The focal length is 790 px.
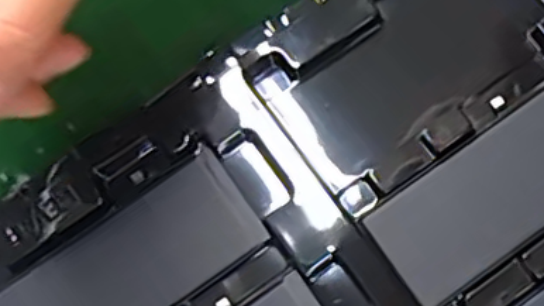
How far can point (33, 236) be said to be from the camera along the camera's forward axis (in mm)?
302

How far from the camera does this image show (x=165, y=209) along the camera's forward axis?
305mm

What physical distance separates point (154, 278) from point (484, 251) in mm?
124

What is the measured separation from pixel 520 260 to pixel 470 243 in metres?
0.019

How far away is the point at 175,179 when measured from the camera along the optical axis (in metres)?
0.307

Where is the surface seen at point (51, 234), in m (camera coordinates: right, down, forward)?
(-0.082, 0.031, 0.302)

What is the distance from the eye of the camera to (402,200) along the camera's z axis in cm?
29.6

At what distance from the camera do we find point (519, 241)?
28.8 cm

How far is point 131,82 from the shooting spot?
1.074 feet

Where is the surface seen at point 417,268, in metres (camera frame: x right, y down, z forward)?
(0.054, 0.043, 0.290)

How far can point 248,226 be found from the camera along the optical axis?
0.989ft

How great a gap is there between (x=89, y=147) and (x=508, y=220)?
16.3cm

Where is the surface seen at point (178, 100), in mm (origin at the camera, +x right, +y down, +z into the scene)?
(-37, -21, 316)

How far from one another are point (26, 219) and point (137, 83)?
0.227 feet

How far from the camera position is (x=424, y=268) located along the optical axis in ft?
0.952

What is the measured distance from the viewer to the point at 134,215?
30.5 cm
